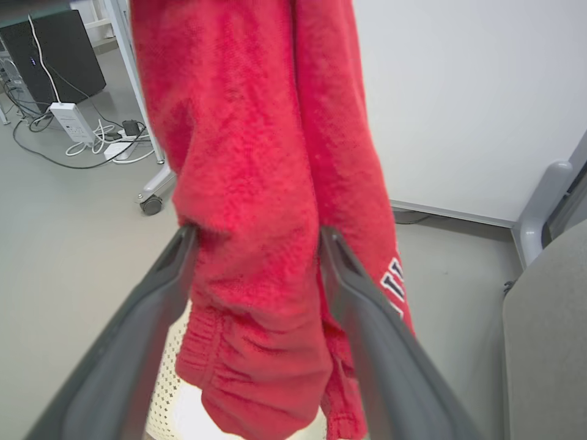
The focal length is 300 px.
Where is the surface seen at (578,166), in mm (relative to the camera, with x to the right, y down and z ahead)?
(536, -101, 593)

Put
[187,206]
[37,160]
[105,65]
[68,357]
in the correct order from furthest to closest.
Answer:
[105,65], [37,160], [68,357], [187,206]

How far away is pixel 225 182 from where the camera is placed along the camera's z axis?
3.92 inches

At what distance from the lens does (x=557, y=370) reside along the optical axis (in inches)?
12.84

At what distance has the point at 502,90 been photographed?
0.552m

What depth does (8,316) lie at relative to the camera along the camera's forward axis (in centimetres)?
60.1

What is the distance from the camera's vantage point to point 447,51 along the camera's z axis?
539mm

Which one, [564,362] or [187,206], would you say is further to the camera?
[564,362]

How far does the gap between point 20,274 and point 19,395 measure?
0.345 metres

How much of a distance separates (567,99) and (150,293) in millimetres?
712

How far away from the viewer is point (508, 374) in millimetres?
419

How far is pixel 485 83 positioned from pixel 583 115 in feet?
0.558

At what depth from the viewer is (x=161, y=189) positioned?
901 millimetres

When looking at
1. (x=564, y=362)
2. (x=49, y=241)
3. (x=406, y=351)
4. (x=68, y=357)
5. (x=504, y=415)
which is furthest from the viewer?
(x=49, y=241)

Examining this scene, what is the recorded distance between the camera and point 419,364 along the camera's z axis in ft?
0.214

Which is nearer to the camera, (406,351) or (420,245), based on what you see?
(406,351)

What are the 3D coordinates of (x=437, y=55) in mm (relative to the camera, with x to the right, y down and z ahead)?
(255, -293, 547)

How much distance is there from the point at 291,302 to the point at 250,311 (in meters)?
0.017

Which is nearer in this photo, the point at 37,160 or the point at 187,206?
the point at 187,206

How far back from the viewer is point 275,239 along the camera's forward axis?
106mm

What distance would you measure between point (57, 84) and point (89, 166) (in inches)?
34.15

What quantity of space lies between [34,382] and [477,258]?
97.0 cm

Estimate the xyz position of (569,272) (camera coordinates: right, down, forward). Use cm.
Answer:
(32.1, 6.1, 36.8)
